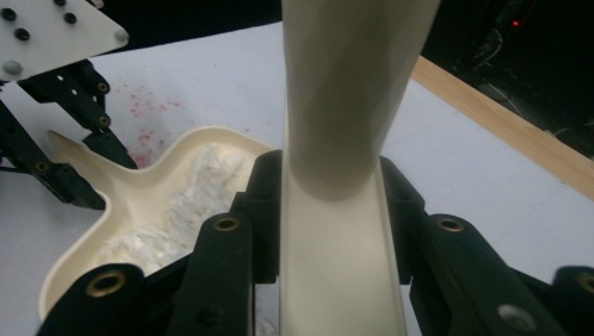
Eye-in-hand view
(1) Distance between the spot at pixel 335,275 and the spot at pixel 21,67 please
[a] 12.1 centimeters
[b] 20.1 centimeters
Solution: [b]
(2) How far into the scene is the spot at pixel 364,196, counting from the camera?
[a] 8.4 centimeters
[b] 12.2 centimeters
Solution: [a]
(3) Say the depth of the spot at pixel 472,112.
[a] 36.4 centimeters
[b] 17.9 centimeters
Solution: [a]
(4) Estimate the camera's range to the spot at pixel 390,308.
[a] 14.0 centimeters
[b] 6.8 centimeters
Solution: [b]
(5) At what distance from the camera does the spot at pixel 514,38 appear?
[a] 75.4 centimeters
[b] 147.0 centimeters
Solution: [b]
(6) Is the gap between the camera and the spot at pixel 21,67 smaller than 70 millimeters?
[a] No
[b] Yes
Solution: [a]
